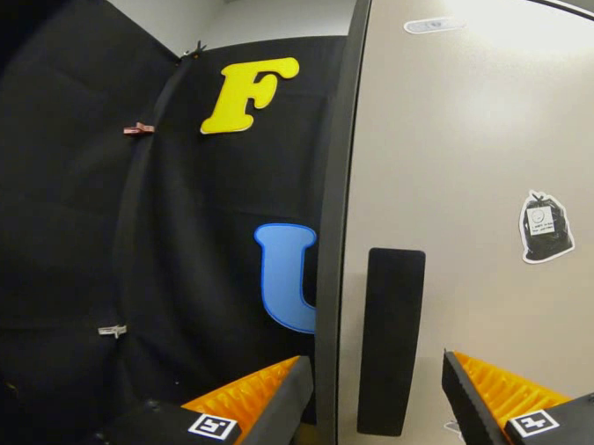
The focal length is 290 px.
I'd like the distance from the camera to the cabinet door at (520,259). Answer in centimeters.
Close to 13.6 centimeters.
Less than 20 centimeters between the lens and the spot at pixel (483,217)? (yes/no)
Yes
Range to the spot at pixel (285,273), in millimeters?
Its depth is about 626 millimeters.
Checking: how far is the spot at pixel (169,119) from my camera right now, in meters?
Roughly 0.829 meters.
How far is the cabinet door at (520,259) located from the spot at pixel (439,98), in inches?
Just about 5.6 inches.
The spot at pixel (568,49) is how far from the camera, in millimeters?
About 125 millimeters.
